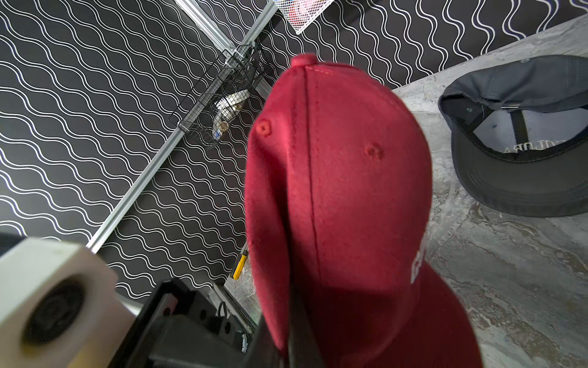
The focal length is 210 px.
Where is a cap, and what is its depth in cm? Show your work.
Position in the image: (513, 109)
Edge pixels: (513, 62), (513, 213)
Span in the image = 213 - 62 = 151 px
Real span: about 23.3 cm
Depth = focal length * real span / span in the image = 210 * 23.3 / 151 = 32.4 cm
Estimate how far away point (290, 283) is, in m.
0.082
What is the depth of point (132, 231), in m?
0.624
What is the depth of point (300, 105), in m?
0.075
